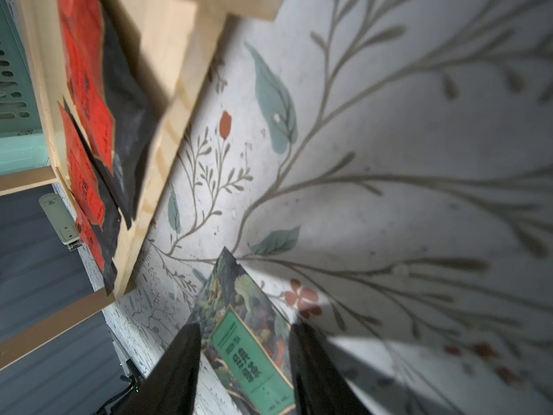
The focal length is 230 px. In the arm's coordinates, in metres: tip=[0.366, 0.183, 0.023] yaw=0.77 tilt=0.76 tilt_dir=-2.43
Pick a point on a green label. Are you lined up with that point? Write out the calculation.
Green label: at (265, 385)
Going straight down, the gripper lands at: (267, 317)
Error right in the image ~ 0.003 m
Error up in the image ~ -0.038 m
Image right, in the arm's axes = (cos(yaw), sin(yaw)) = (cos(0.77), sin(0.77)) = (0.718, 0.696)
Image up, in the arm's axes = (-sin(yaw), cos(yaw)) = (-0.696, 0.718)
Move = error right * image right + error up * image up = 0.003 * (0.718, 0.696) + (-0.038) * (-0.696, 0.718) = (0.029, -0.025) m
Goal = tip + move = (0.366, 0.183) + (0.029, -0.025) = (0.395, 0.158) m
Distance to move = sqrt(0.029**2 + (-0.025)**2) = 0.038 m
Lined up (within 0.02 m)? 0.038 >= 0.02, so no
